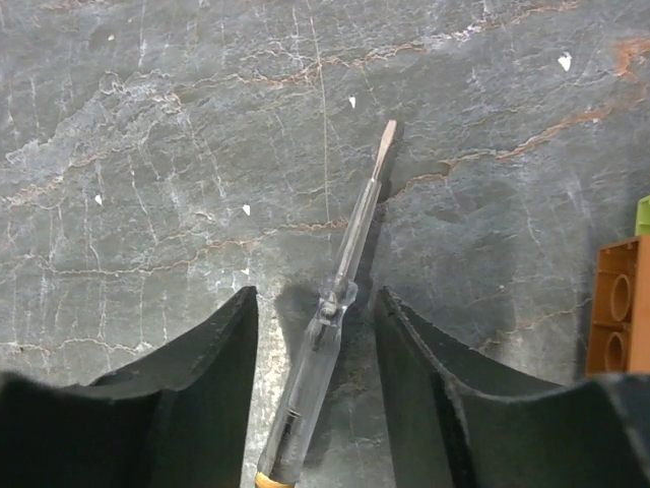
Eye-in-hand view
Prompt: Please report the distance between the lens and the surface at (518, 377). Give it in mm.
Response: about 75 mm

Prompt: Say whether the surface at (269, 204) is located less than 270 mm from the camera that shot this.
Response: yep

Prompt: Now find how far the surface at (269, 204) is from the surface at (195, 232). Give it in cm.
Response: about 3.3 cm

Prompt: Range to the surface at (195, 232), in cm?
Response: about 17.7 cm

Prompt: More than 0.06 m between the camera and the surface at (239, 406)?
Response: yep

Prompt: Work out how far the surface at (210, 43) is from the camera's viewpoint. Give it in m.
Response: about 0.185 m

